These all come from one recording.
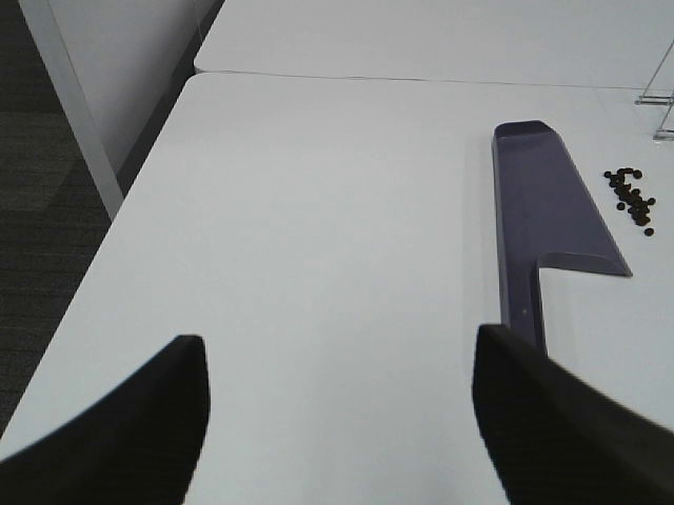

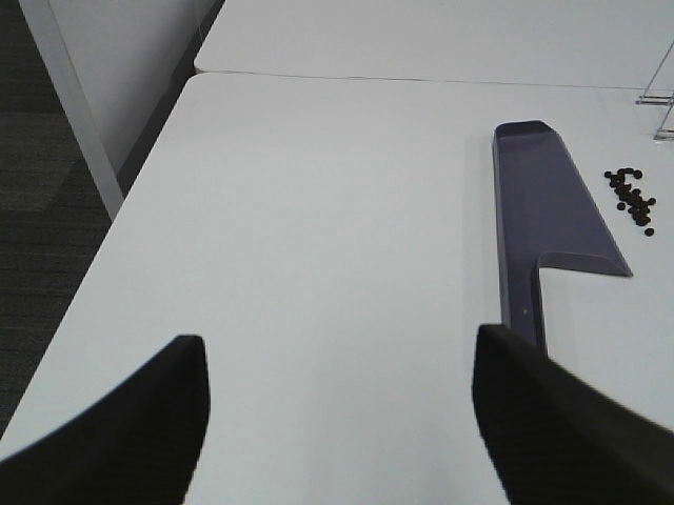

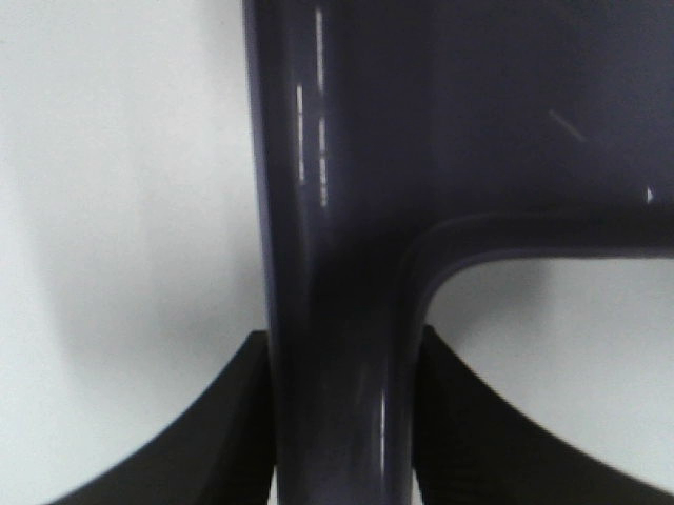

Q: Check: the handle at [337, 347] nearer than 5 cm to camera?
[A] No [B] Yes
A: A
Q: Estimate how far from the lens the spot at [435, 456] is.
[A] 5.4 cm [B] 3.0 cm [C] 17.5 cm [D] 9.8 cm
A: D
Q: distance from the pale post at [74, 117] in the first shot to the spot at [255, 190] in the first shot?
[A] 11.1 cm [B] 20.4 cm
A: B
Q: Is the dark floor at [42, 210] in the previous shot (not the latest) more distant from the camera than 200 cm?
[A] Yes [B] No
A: B
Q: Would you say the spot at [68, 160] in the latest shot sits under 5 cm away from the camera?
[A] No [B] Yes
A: A
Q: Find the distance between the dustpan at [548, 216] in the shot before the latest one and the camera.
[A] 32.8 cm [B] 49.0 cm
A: B
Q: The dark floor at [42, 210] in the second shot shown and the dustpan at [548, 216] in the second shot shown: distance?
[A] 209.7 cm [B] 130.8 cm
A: B
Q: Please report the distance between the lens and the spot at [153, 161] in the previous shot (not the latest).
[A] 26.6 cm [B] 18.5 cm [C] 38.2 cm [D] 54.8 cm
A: D
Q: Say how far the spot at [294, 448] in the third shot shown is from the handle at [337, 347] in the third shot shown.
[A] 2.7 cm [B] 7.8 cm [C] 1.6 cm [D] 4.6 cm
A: A
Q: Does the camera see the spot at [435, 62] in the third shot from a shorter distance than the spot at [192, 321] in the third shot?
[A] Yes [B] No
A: A
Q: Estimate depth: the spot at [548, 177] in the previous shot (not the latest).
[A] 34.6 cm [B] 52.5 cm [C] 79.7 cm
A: B
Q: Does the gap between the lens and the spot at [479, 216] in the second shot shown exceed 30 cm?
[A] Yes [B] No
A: A
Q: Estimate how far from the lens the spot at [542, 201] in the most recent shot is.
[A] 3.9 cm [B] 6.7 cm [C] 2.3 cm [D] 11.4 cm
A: D
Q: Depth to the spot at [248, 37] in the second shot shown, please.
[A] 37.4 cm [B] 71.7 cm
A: B
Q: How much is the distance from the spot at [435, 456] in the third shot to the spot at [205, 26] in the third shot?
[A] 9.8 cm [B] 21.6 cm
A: A
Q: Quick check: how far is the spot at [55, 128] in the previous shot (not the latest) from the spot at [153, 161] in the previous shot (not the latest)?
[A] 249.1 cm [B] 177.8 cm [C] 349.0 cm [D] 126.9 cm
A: D
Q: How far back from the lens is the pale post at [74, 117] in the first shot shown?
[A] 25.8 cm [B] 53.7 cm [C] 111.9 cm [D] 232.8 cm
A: B
